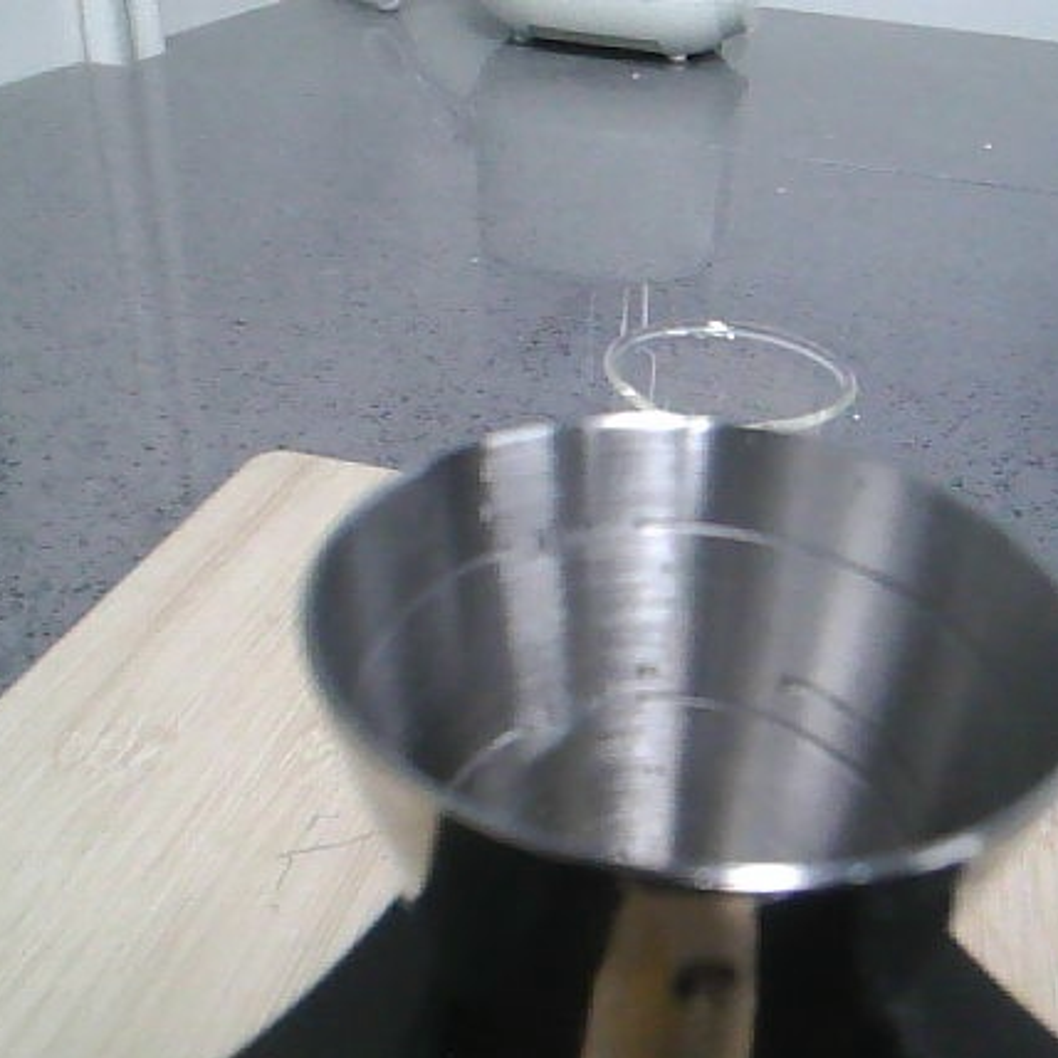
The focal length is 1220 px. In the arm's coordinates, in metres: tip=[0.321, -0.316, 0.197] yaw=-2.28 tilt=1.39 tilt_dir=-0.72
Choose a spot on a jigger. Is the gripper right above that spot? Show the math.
Jigger: pixel (705, 643)
Going straight down, the gripper lands at: (652, 890)
Gap right in the image ≈ 0.003 m
Gap up in the image ≈ -0.002 m
Image right, in the arm's axes = (cos(yaw), sin(yaw)) = (cos(-2.28), sin(-2.28)) = (-0.651, -0.759)
Image up, in the arm's axes = (-sin(yaw), cos(yaw)) = (0.759, -0.651)
Move = gap right * image right + gap up * image up = 0.003 * (-0.651, -0.759) + (-0.002) * (0.759, -0.651) = (-0.003, -0.001) m
Target = tip + move = (0.321, -0.316) + (-0.003, -0.001) = (0.318, -0.317) m
Length of the move = sqrt((-0.003)^2 + (-0.001)^2) = 0.003 m
Lined up (within 0.02 m)? 0.003 < 0.02, so yes
